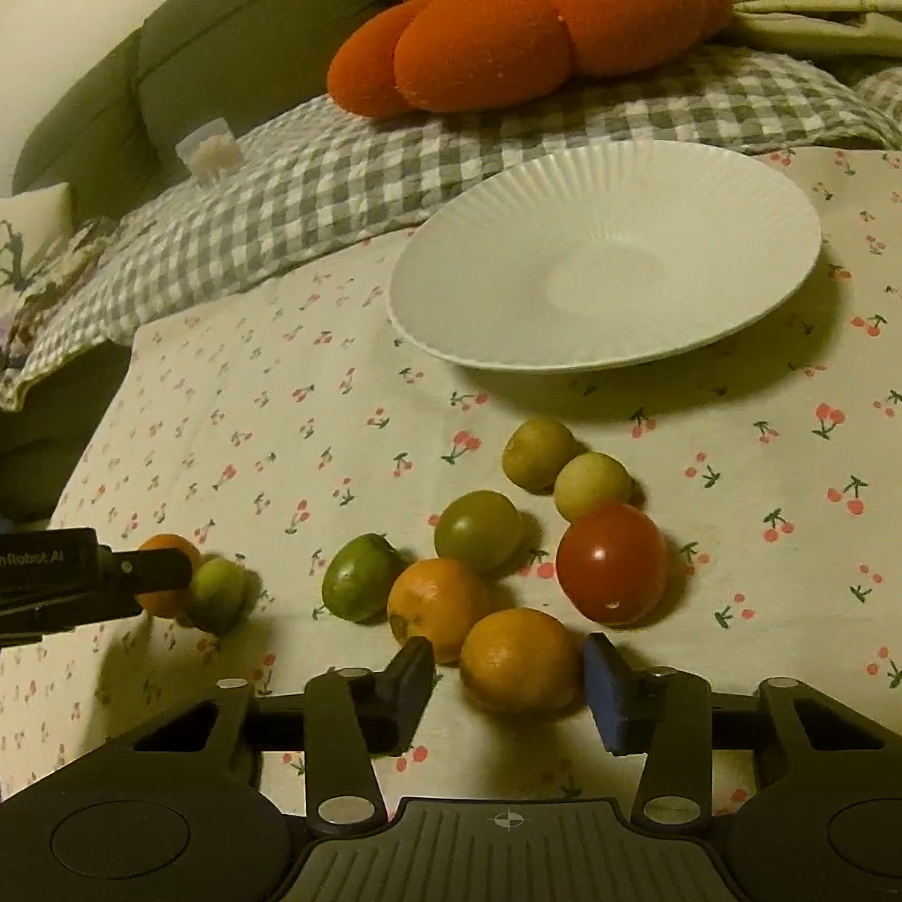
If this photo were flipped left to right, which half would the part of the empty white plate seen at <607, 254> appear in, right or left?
left
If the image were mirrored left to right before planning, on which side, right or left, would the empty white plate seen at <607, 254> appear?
left
